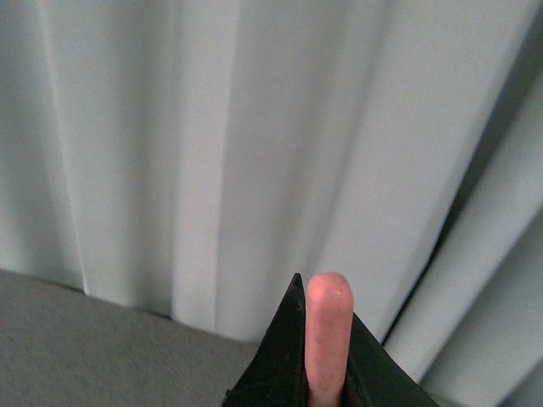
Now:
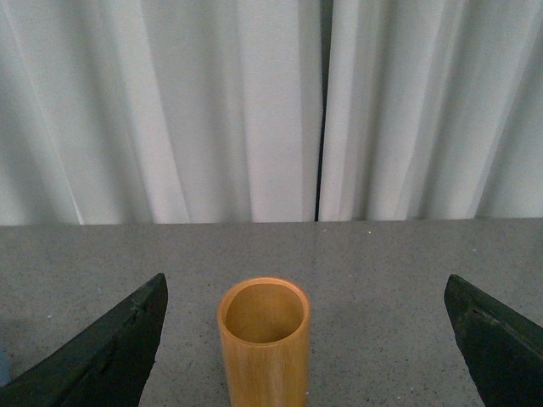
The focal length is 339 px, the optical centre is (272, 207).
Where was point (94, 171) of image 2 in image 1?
[113, 248]
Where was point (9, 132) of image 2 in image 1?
[24, 175]
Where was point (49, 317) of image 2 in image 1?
out of view
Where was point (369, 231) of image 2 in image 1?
out of view
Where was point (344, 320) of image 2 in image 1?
out of view
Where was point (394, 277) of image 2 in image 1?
out of view
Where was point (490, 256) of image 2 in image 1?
out of view
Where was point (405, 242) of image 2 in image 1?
out of view
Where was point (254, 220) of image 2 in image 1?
hidden
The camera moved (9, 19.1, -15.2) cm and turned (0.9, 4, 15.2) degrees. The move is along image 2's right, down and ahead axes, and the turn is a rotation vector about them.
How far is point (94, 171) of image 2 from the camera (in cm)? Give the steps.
Match in image 1: (113, 248)
Lens distortion: small
Without the rotation = (113, 248) rotated by (-0.9, -4, -15.2) degrees = (101, 300)
Disparity in y = 300 - 171 = 129 px
Pixels from centre = 300 - 207 = 93 px
Depth = (focal length · move down - pixels from centre · move ahead) / disparity = (339 · 19.1 - 93 · (-15.2)) / 129 = (6474.9 - (-1413.6)) / 129 = 7888.5 / 129 = 61.2 cm
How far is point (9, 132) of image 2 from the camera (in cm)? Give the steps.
Match in image 1: (24, 175)
Lens distortion: small
Without the rotation = (24, 175) rotated by (-0.9, -4, -15.2) degrees = (-13, 252)
Disparity in y = 252 - 132 = 120 px
Pixels from centre = 252 - 207 = 45 px
Depth = (focal length · move down - pixels from centre · move ahead) / disparity = (339 · 19.1 - 45 · (-15.2)) / 120 = (6474.9 - (-684)) / 120 = 7158.9 / 120 = 59.7 cm
